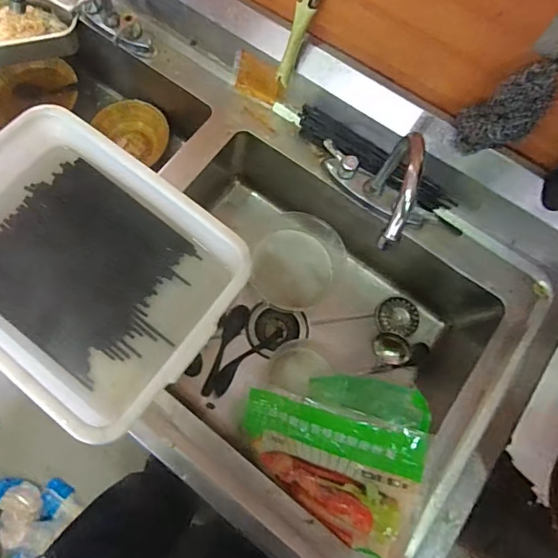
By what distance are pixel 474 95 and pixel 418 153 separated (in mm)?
154

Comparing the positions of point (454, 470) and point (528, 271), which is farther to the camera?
point (528, 271)

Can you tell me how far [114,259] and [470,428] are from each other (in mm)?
536

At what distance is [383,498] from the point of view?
60.5 cm

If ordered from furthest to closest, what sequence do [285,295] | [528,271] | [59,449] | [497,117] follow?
[59,449] → [285,295] → [528,271] → [497,117]

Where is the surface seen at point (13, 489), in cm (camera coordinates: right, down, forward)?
(-68.4, 53.8, 112.9)

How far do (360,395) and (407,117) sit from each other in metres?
0.428

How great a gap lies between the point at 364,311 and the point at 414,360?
0.379 ft

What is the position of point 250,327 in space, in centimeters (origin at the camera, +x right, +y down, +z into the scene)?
(-5.9, 8.6, 84.1)

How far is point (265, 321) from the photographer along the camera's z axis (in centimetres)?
86.3

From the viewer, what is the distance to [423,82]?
0.619 m

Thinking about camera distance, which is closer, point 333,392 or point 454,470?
point 454,470

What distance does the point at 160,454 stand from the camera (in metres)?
0.594

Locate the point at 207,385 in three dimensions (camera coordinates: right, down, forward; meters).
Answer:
(-0.131, 0.183, 0.802)

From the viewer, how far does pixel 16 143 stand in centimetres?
58.8

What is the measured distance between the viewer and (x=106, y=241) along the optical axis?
0.638 meters

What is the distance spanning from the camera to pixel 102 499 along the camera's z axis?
78.1 cm

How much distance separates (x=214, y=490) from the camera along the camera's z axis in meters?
0.608

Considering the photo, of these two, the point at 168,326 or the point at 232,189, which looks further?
the point at 232,189

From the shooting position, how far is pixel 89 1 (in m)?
0.719

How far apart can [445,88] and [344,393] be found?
45.6cm

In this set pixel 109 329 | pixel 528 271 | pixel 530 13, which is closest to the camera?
pixel 530 13

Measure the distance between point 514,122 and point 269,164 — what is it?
0.417 metres
